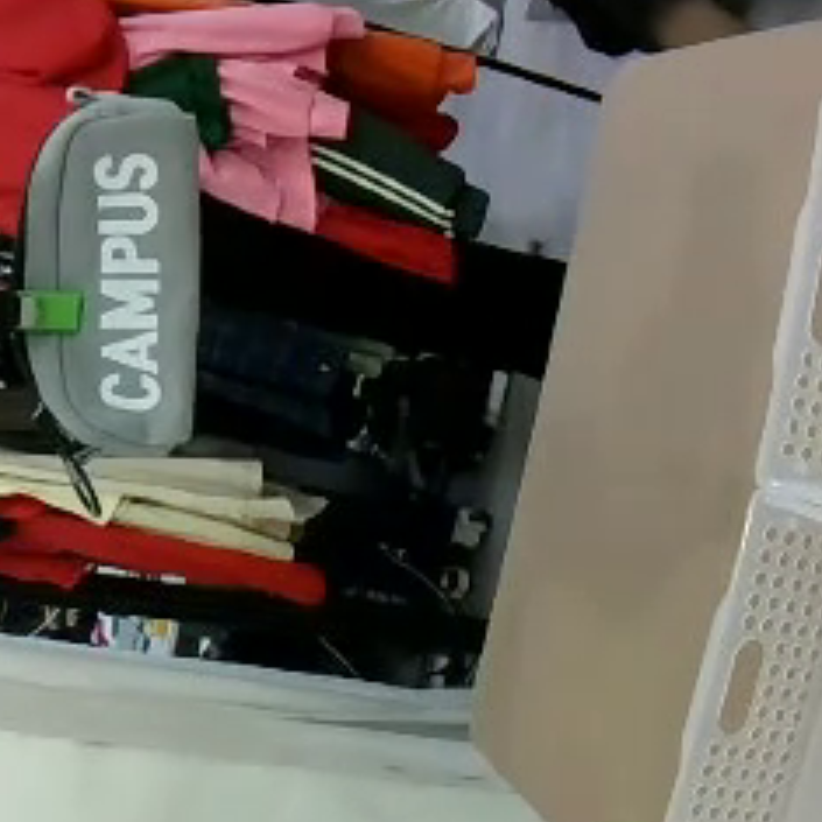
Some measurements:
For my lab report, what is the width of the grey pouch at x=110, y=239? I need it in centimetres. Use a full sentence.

To fit around the grey pouch at x=110, y=239, the fingers should spread 10.1 centimetres.

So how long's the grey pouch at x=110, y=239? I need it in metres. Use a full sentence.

Based on the photo, the length of the grey pouch at x=110, y=239 is estimated at 0.206 metres.

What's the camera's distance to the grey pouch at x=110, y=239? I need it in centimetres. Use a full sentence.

The distance between the lens and the grey pouch at x=110, y=239 is 71.1 centimetres.

